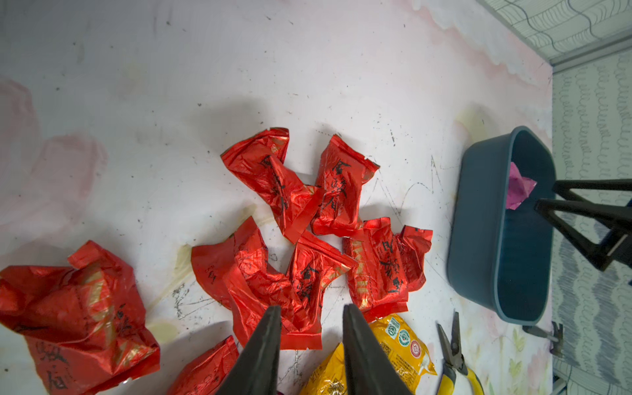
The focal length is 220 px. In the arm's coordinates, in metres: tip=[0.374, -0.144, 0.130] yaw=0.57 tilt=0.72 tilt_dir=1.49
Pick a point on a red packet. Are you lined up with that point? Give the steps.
Red packet: pixel (308, 273)
Where the gripper would land if lowered straight down: (261, 272)
Error right in the picture: about 0.045 m
Error up in the picture: about -0.008 m
Picture right, in the arm's axes = (cos(yaw), sin(yaw)) = (cos(0.57), sin(0.57)) = (0.842, 0.540)
Picture up, in the arm's axes = (-sin(yaw), cos(yaw)) = (-0.540, 0.842)
Move = error right * picture right + error up * picture up = 0.045 * (0.842, 0.540) + (-0.008) * (-0.540, 0.842) = (0.042, 0.018) m
Goal = tip + move = (0.374, -0.144) + (0.042, 0.018) = (0.416, -0.126) m
Distance to move = sqrt(0.042^2 + 0.018^2) = 0.046 m
Lined up (within 0.02 m)? 0.046 >= 0.02, so no
